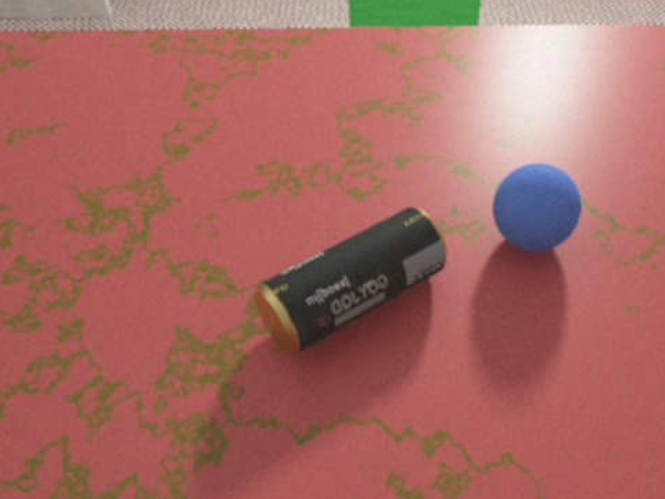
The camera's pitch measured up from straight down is 45°.
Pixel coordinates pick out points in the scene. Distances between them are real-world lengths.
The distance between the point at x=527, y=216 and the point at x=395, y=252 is 10 cm.
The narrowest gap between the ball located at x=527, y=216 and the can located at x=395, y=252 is 5 cm.
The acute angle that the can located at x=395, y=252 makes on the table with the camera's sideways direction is 34°.
